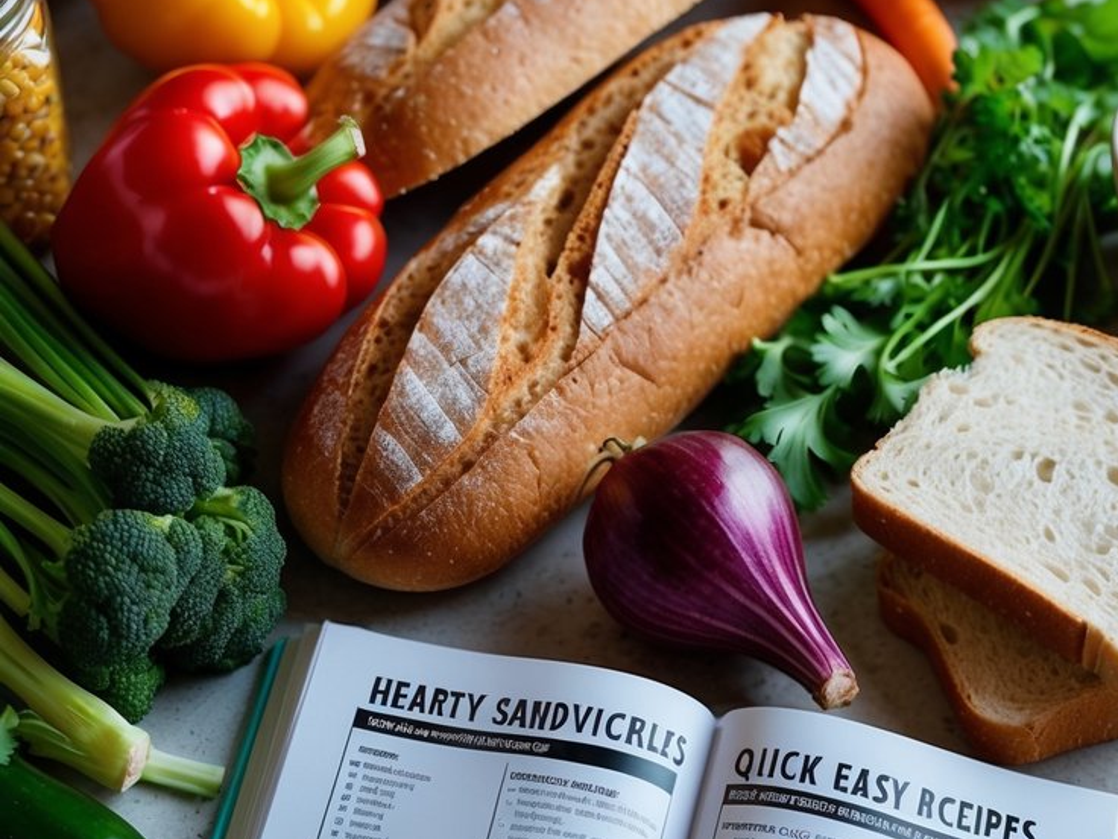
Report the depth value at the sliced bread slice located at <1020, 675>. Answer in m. 0.799 meters
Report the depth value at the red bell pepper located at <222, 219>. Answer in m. 0.816 meters
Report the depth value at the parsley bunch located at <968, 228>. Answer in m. 0.898 meters
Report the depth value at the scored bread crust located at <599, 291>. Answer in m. 0.837 meters
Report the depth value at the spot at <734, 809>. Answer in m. 0.760 meters
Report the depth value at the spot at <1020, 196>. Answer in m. 0.887 meters
